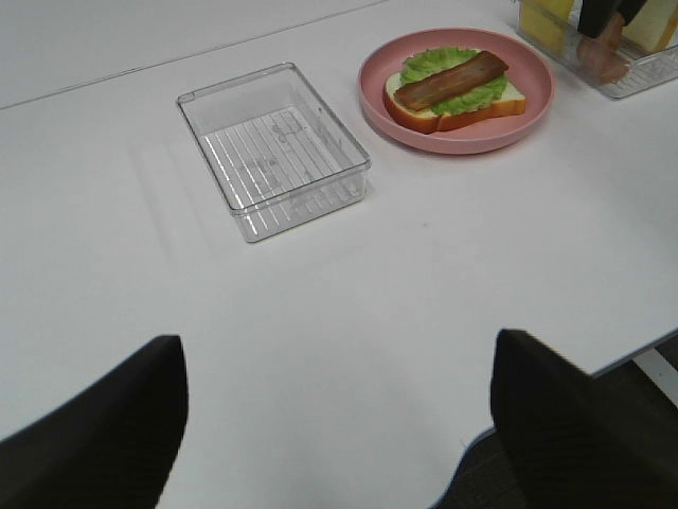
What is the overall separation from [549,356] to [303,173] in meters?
0.441

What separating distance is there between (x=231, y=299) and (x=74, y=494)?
36.7 centimetres

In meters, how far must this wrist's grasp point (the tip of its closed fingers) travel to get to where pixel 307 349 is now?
0.286

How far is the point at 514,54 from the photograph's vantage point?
605mm

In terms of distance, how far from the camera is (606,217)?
18.53 inches

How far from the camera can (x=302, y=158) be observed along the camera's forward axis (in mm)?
544

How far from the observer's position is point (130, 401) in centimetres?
9.0

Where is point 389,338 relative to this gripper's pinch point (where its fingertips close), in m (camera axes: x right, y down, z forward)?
(0.040, 0.051, 0.281)

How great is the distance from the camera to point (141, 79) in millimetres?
656

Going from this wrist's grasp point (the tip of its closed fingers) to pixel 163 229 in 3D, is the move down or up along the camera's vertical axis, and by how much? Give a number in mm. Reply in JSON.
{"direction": "up", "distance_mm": 33}

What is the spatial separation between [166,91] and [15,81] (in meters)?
0.204

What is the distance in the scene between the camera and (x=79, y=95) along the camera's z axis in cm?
63.8

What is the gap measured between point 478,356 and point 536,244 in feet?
0.411

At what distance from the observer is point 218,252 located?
0.467 m

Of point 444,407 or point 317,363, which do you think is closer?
point 444,407

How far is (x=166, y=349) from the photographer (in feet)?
0.350

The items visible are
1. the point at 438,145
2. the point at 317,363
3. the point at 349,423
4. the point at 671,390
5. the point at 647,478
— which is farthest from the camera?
the point at 671,390

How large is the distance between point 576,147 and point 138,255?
1.437 ft

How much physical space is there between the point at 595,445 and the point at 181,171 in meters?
0.511

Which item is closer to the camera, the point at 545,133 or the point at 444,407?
the point at 444,407

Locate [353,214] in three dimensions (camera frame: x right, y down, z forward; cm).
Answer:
(1.5, -1.6, 48.9)

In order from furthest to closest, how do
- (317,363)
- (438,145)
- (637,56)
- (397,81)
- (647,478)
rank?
1. (637,56)
2. (397,81)
3. (438,145)
4. (317,363)
5. (647,478)

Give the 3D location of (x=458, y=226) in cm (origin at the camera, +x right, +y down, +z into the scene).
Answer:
(11.0, -0.5, 47.3)

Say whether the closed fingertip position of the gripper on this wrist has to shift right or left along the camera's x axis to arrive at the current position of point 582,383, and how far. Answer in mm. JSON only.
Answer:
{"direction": "right", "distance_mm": 43}

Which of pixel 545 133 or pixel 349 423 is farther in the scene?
pixel 545 133

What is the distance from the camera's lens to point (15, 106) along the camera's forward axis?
631 millimetres

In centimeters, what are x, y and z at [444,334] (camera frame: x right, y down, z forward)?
(8.2, 7.9, 40.2)
